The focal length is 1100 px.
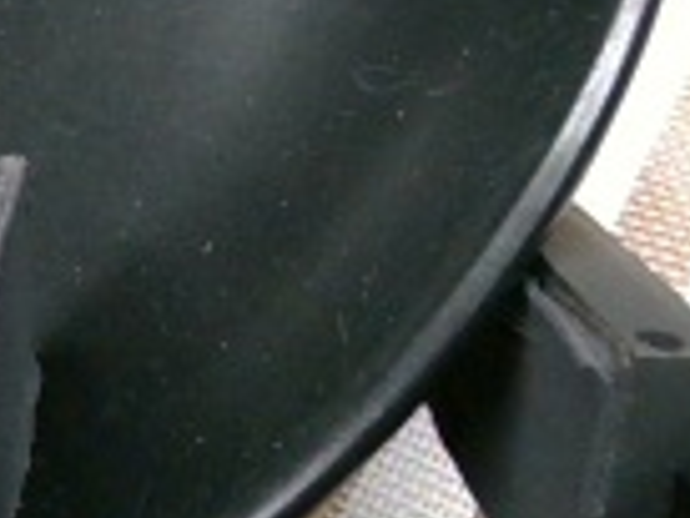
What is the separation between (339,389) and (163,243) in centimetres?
2.9

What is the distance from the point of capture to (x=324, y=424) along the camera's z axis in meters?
0.08

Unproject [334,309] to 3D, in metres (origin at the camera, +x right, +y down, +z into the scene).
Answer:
(-0.001, 0.004, 0.090)

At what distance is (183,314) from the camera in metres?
0.10

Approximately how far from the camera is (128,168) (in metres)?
0.12

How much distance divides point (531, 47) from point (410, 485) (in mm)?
67

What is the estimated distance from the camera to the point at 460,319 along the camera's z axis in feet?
0.27

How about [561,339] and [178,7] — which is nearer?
[561,339]

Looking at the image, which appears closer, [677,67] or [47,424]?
[47,424]

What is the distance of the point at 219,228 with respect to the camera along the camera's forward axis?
0.10 metres

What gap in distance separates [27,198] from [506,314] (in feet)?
0.19

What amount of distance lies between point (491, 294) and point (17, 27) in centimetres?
8.2

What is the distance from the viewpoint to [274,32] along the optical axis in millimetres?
115

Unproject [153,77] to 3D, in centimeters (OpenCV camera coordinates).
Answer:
(-2.2, -2.1, 12.2)

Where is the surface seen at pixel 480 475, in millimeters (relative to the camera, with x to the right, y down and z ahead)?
(11, 18, 94)

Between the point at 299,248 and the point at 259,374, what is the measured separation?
0.041 feet

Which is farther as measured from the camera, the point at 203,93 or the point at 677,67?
the point at 677,67

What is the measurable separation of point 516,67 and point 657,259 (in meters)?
0.07

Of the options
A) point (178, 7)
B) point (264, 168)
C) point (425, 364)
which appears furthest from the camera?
point (178, 7)

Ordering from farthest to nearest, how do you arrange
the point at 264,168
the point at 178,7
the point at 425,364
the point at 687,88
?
1. the point at 687,88
2. the point at 178,7
3. the point at 264,168
4. the point at 425,364

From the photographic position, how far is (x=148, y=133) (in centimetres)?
11.7

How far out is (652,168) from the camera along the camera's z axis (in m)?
0.16

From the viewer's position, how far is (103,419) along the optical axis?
91mm
